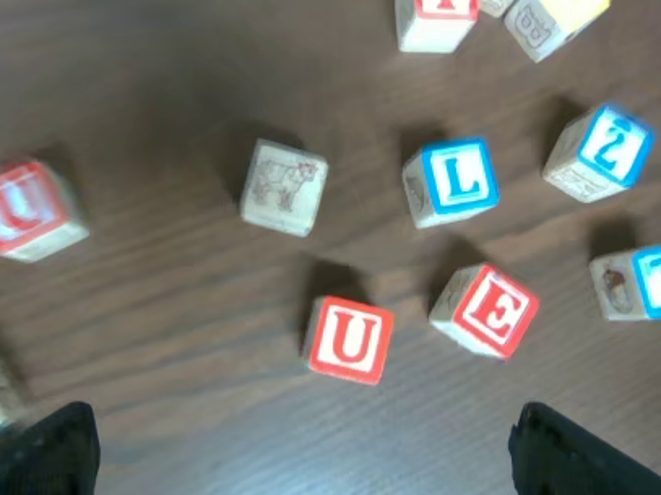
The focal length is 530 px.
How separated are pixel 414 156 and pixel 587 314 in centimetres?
11.9

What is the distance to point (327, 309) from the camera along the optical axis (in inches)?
8.52

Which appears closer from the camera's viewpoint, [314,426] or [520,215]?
[314,426]

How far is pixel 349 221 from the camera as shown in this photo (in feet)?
0.834

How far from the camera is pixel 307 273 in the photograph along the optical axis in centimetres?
24.7

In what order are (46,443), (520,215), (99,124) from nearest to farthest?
(46,443) → (99,124) → (520,215)

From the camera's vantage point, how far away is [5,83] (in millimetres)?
237

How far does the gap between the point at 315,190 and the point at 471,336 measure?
9.0cm

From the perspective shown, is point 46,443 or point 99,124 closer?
point 46,443

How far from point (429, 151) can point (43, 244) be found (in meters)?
0.168

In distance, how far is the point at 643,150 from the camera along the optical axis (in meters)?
0.251

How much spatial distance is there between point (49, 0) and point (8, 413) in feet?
0.625

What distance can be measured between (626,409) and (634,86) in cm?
17.0

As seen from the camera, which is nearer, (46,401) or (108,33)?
(46,401)

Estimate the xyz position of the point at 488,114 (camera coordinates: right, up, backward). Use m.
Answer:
(0.080, 0.068, -0.275)

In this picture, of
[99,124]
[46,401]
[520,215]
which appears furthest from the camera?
[520,215]

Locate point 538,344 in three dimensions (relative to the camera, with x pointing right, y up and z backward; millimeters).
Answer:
(101, -47, -262)

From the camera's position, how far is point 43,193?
0.203 meters

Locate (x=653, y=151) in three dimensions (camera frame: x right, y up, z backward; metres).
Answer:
(0.171, 0.051, -0.288)

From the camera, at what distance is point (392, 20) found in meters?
0.274

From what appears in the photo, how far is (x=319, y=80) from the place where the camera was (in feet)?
0.860

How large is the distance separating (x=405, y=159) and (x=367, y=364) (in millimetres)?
105

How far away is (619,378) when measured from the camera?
26.6 cm
